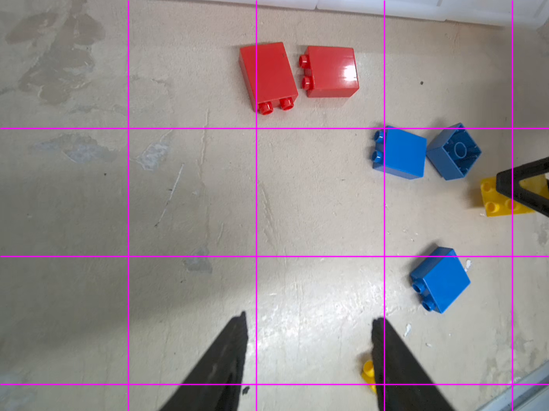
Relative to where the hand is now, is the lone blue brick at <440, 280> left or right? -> right
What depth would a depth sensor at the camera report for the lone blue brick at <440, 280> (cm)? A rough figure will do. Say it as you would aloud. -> twenty-one centimetres
